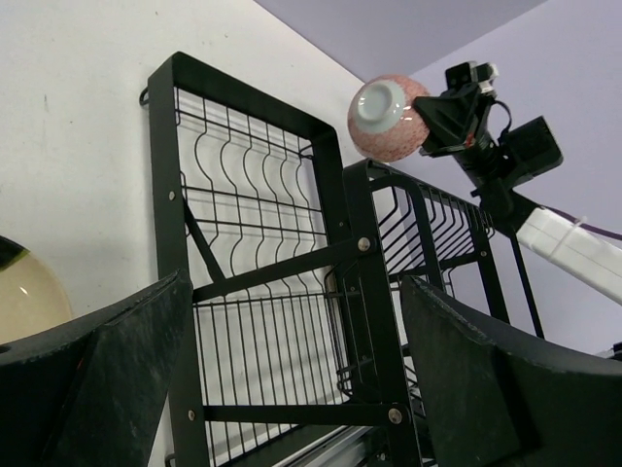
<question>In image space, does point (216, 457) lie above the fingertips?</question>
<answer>nope</answer>
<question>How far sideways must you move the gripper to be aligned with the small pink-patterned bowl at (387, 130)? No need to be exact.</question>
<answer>right by 97 millimeters</answer>
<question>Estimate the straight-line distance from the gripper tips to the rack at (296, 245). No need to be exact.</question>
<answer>388 millimeters</answer>
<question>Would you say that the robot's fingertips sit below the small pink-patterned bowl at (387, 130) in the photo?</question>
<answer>yep</answer>
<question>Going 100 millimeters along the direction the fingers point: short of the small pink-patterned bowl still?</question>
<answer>yep</answer>
